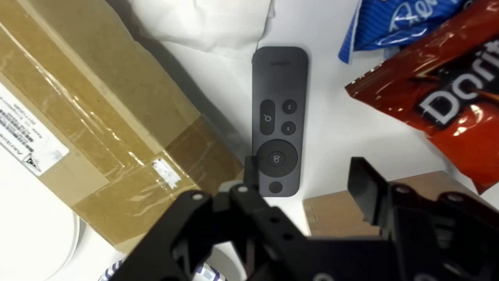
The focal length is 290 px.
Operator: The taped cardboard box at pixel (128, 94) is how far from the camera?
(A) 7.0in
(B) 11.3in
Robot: A
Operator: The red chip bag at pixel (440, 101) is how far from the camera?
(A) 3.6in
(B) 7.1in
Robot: B
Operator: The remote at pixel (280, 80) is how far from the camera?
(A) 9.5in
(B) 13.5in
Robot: A
